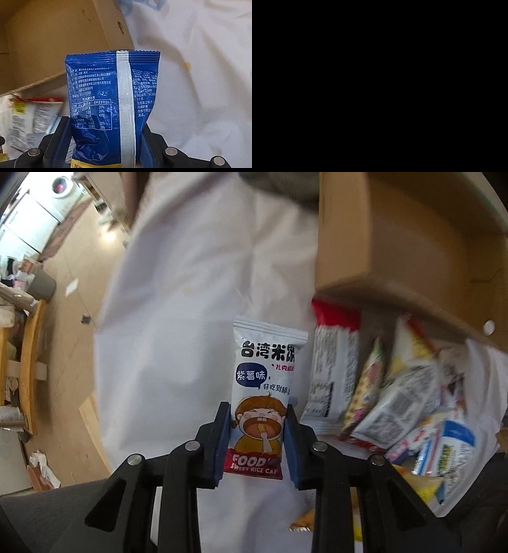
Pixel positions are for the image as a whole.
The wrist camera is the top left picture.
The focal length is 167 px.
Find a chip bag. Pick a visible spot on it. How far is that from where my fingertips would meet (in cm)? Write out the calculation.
Where the fingertips would meet: at (104, 124), depth ≈ 12.9 cm
Chip bag: at (109, 114), depth ≈ 10.0 cm
Ahead = object depth - fingertip depth = 10.0 - 12.9 = -2.9 cm
Right of the fingertips ≈ 0.3 cm
Down from the fingertips ≈ -1.4 cm
Total distance = √(ahead² + right² + down²) = √((-2.9)² + 0.3² + (-1.4)²) = 3.2 cm
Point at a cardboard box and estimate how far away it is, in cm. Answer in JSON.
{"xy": [45, 17], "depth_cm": 28.7}
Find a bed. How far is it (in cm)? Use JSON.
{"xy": [231, 34], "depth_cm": 15.2}
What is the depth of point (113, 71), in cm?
10.3
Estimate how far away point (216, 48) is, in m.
0.16
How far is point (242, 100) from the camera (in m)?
0.13
